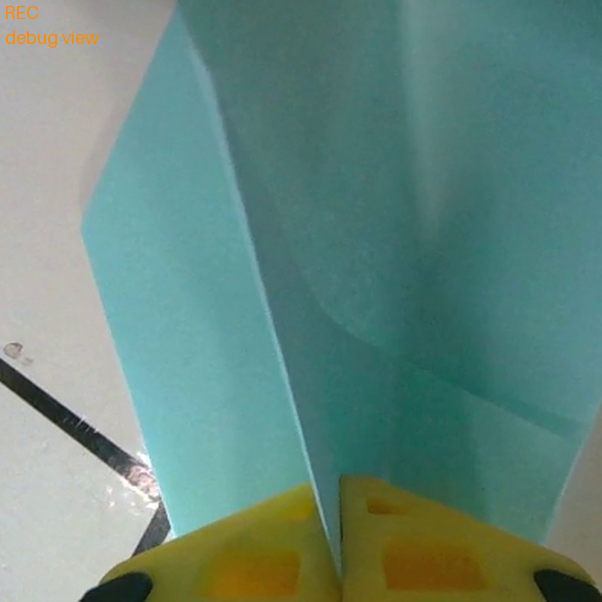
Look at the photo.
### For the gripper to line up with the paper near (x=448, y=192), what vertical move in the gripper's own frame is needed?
Up by 0.043 metres

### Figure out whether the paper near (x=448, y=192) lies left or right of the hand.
Right

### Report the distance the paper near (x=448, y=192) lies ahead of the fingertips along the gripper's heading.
0.026 metres

